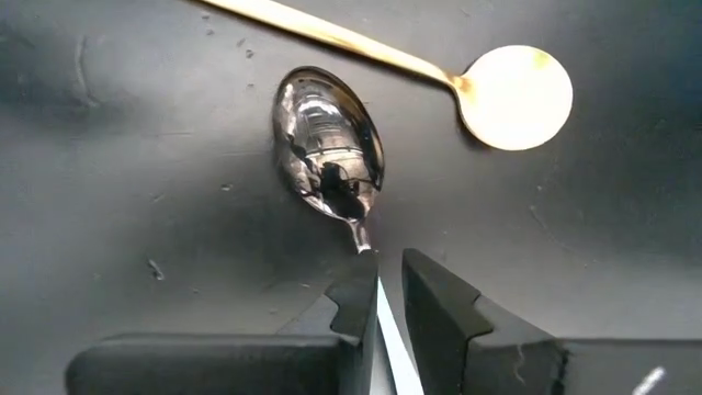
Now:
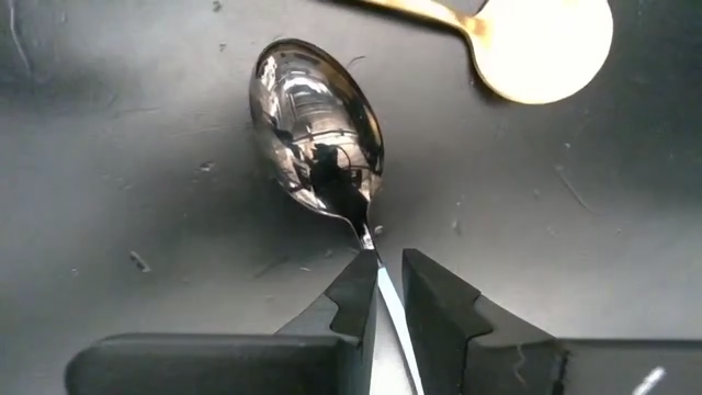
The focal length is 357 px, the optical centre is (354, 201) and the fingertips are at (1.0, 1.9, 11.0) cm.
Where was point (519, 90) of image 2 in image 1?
[499, 137]
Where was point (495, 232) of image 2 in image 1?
[476, 262]
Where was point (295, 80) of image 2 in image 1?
[310, 103]
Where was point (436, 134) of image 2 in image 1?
[428, 172]
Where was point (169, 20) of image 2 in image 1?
[208, 62]
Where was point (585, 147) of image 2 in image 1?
[554, 190]
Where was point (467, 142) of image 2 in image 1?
[455, 181]
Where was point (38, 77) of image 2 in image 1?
[92, 102]
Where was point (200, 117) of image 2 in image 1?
[225, 144]
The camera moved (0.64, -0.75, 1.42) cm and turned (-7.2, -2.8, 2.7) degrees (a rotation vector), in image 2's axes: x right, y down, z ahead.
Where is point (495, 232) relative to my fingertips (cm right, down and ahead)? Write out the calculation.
In image 1: (476, 262)
Lens distortion: small
Without the rotation = (476, 262) rotated by (7.2, 2.8, -2.7) degrees = (496, 211)
Parallax in y = 211 − 232 = -21 px
Pixels from centre = 211 − 201 = 10 px
Depth = (focal length × move down − pixels from centre × move ahead) ÷ parallax = (357 × (-0.75) − 10 × 1.42) ÷ (-21) = (-267.75 − 14.2) ÷ (-21) = -281.95 ÷ (-21) = 13.4 cm
Right of the camera = (x − centre x) × depth ÷ focal length = (495 − 354) × 13.4 ÷ 357 = 5.3 cm
Down from the camera = (y − centre y) × depth ÷ focal length = (232 − 201) × 13.4 ÷ 357 = 1.2 cm
From the fingertips = (right, down, depth) − fingertips = (5.3, 1.2, 13.4) − (1.0, 1.9, 11.0) = (4.3, -0.7, 2.4) cm
Would the fingertips close on that exact spot? no
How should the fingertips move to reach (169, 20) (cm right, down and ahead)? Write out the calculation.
In image 1: (208, 62)
Lens distortion: small
Without the rotation = (208, 62) rotated by (7.2, 2.8, -2.7) degrees = (213, 18)
Parallax in x = 213 − 169 = 44 px
Pixels from centre = 213 − 354 = -141 px
Depth = (focal length × move right − pixels from centre × move ahead) ÷ parallax = (357 × 0.64 − (-141) × 1.42) ÷ 44 = (228.48 − (-200.22)) ÷ 44 = 428.7 ÷ 44 = 9.7 cm
Right of the camera = (x − centre x) × depth ÷ focal length = (169 − 354) × 9.7 ÷ 357 = -5.0 cm
Down from the camera = (y − centre y) × depth ÷ focal length = (20 − 201) × 9.7 ÷ 357 = -4.9 cm
From the fingertips = (right, down, depth) − fingertips = (-5.0, -4.9, 9.7) − (1.0, 1.9, 11.0) = (-6.0, -6.8, -1.3) cm
Would the fingertips close on that exact spot? no
